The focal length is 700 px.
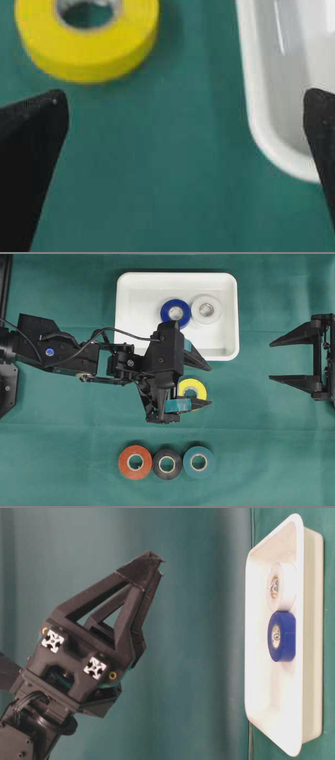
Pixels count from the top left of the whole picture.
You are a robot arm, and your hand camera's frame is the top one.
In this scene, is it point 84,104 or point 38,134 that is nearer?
point 38,134

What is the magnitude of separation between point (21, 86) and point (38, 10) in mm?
39

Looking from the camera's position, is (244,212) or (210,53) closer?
(244,212)

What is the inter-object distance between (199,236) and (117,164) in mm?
52

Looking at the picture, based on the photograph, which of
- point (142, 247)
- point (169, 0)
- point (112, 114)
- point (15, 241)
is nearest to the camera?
point (15, 241)

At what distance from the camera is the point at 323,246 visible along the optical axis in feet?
1.042

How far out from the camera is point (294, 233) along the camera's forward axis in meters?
0.320

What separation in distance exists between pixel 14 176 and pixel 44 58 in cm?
22.4

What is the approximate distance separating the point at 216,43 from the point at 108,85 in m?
0.061

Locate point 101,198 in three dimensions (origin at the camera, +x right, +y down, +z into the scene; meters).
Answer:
(-0.030, 0.033, 0.326)

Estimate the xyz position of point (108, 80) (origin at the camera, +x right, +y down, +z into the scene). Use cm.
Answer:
(-3.0, -2.3, 35.5)

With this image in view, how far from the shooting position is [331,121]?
13.3 centimetres

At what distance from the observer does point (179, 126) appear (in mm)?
344

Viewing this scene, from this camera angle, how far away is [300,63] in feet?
1.196

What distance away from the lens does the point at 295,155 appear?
0.970ft

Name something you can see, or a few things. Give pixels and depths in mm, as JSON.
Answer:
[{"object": "yellow tape roll", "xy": [86, 14], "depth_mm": 373}, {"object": "white case", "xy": [290, 30], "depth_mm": 374}]

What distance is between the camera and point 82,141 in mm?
339

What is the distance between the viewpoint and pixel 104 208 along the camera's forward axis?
324mm
